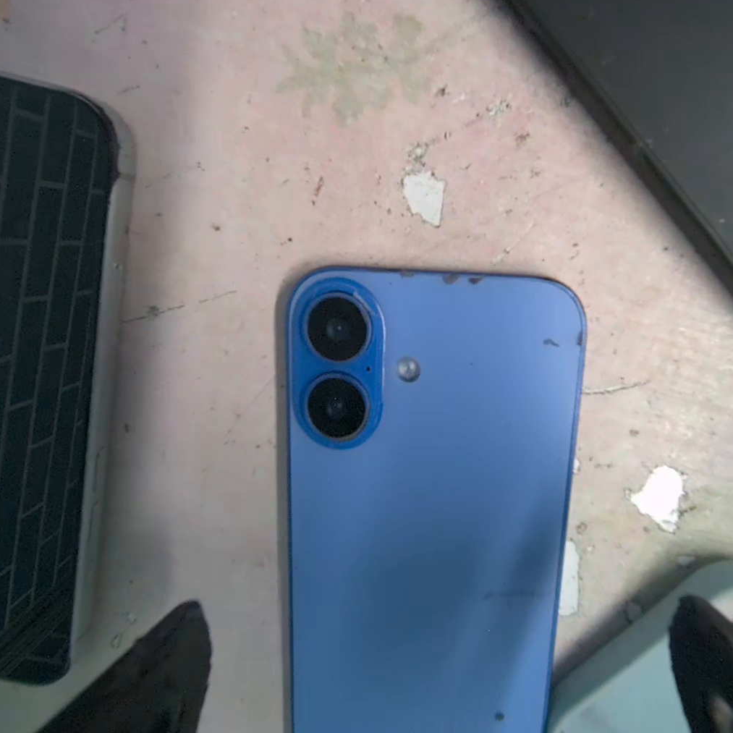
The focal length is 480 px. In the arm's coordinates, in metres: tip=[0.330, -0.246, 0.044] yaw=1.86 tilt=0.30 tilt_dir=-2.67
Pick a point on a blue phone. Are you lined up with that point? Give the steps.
Blue phone: at (433, 366)
Where the gripper would land: (438, 532)
Offset right in the image ≈ -0.001 m
Offset up in the image ≈ 0.041 m
Image right, in the arm's axes = (cos(yaw), sin(yaw)) = (cos(1.86), sin(1.86)) = (-0.285, 0.958)
Image up, in the arm's axes = (-sin(yaw), cos(yaw)) = (-0.958, -0.285)
Move = offset right * image right + offset up * image up = -0.001 * (-0.285, 0.958) + 0.041 * (-0.958, -0.285) = (-0.039, -0.013) m
Target = tip + move = (0.330, -0.246) + (-0.039, -0.013) = (0.291, -0.259) m
Distance to move = sqrt((-0.039)^2 + (-0.013)^2) = 0.041 m
Lined up (within 0.02 m)? 0.041 >= 0.02, so no
